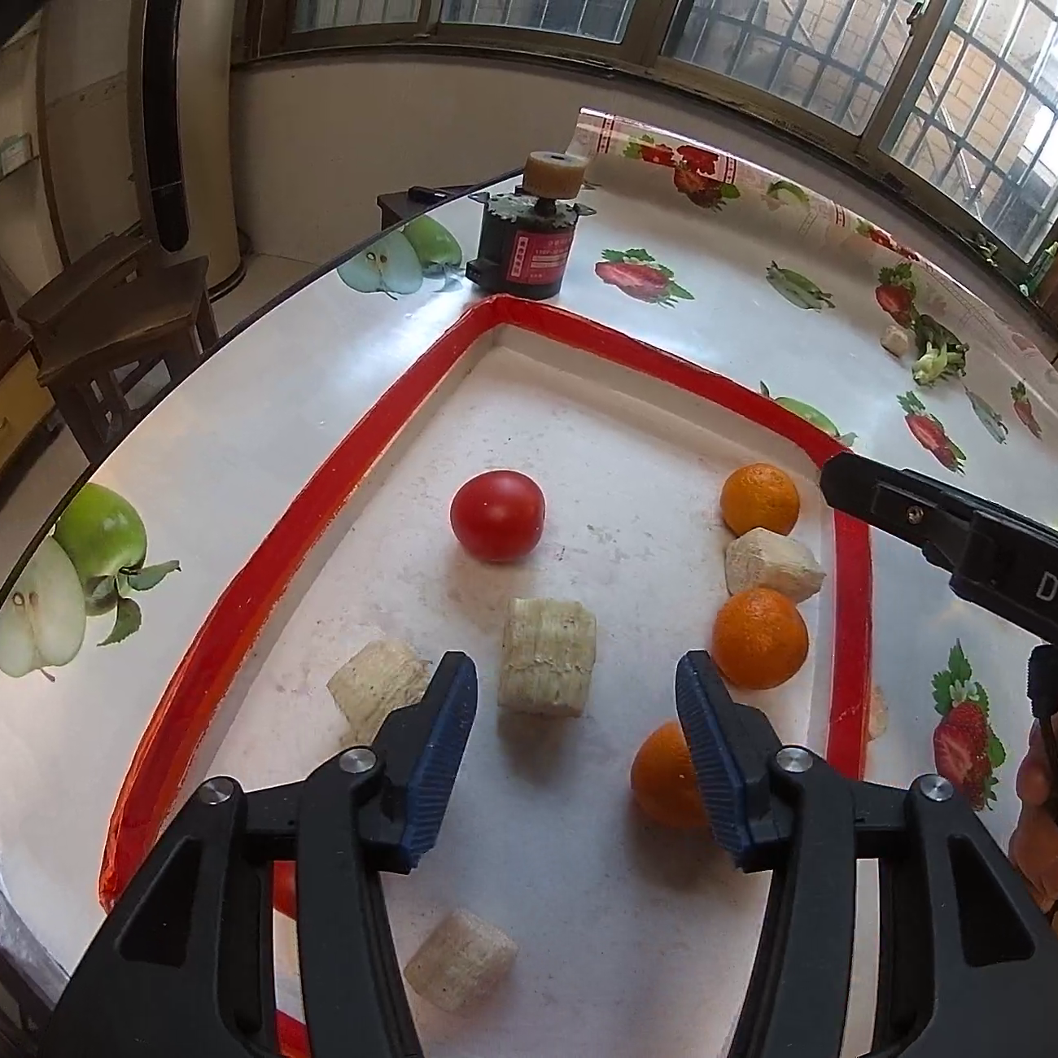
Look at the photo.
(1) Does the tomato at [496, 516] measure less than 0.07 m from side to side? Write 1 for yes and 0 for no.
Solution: 1
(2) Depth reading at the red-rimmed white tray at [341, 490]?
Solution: About 0.16 m.
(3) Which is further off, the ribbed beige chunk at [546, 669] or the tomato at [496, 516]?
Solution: The tomato.
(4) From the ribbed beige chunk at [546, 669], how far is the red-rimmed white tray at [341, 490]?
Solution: About 0.09 m.
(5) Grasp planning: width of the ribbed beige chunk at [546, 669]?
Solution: About 0.03 m.
